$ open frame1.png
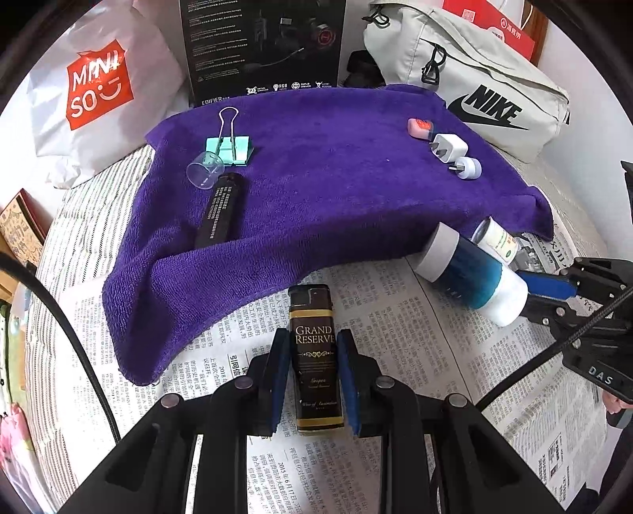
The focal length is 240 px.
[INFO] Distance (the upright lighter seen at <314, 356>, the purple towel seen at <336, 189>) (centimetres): 12.1
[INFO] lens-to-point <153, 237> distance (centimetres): 11.6
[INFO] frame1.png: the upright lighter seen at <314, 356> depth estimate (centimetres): 11.3
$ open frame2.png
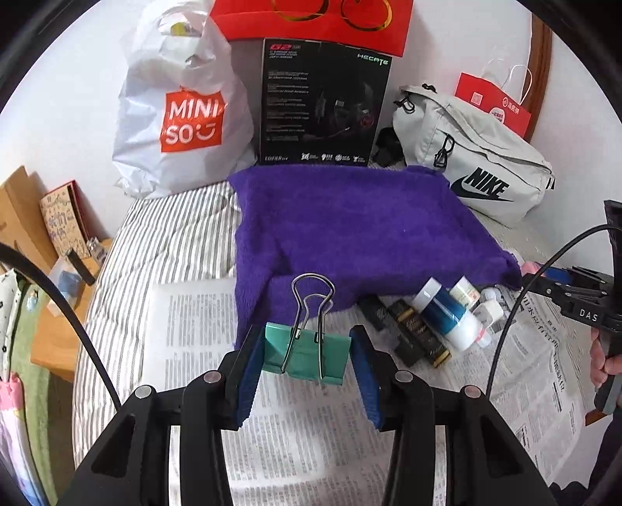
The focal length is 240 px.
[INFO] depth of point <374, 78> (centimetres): 28.8
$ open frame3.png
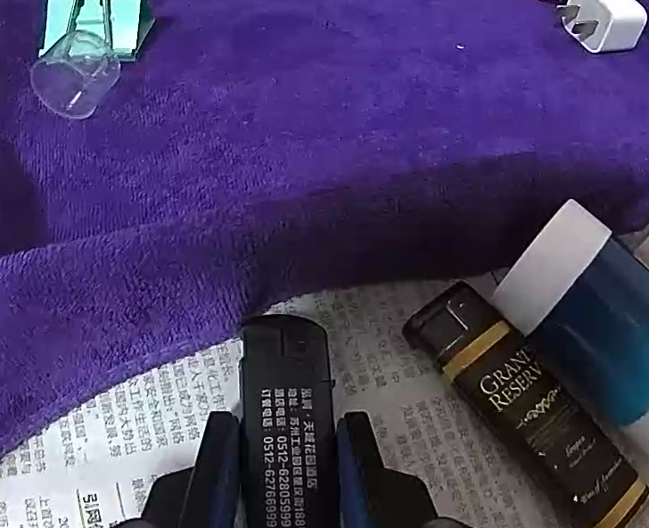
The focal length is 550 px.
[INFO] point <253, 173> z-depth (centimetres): 16.1
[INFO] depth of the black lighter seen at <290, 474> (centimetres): 10.9
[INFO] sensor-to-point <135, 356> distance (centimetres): 12.5
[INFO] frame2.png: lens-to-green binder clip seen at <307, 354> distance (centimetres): 10.5
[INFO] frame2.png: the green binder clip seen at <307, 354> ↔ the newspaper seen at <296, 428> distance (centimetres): 9.0
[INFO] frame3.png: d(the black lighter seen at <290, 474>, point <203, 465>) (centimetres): 2.1
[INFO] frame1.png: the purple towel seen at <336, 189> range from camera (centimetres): 17.5
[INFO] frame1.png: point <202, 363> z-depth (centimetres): 11.7
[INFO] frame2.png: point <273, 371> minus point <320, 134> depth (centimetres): -25.6
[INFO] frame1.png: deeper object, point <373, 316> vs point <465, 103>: point <465, 103>
